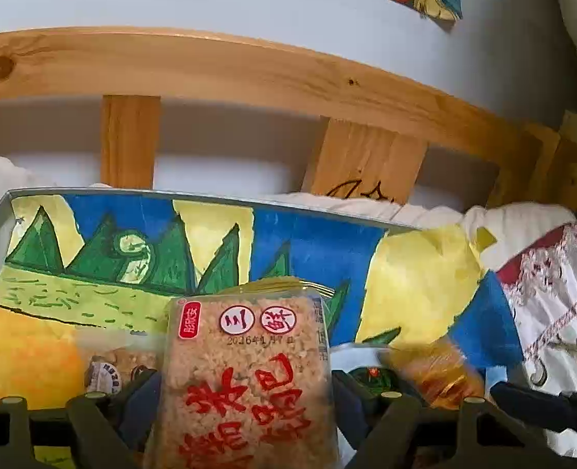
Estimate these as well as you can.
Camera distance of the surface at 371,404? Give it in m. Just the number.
0.106
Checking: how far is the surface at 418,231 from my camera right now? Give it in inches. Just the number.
11.0
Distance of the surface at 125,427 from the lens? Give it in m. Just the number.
0.089
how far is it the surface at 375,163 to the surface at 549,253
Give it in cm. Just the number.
19.3
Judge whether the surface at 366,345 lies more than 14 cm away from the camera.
Yes.
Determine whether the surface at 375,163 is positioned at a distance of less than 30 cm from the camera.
No.
